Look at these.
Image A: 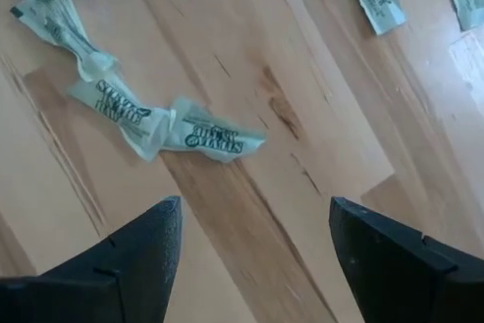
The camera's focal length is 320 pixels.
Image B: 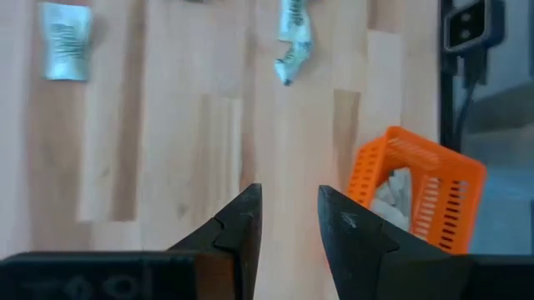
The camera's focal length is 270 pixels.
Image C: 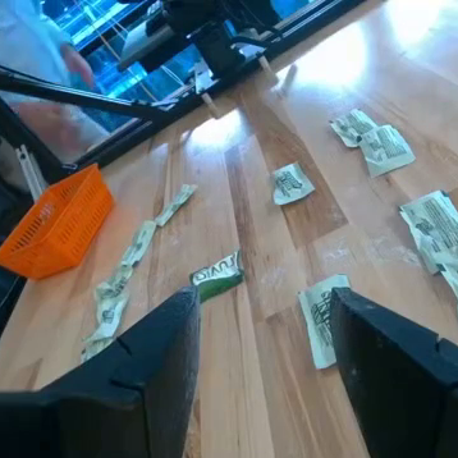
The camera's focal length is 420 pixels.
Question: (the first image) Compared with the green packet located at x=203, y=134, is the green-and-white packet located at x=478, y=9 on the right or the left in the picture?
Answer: Right

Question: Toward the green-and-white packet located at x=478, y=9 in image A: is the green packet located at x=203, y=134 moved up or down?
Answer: Up

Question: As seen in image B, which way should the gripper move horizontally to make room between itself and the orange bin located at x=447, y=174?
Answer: Left

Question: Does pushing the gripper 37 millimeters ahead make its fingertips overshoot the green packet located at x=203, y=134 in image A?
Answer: No

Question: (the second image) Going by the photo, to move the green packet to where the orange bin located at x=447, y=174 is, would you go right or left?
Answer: Right

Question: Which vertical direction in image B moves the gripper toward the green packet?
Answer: Up

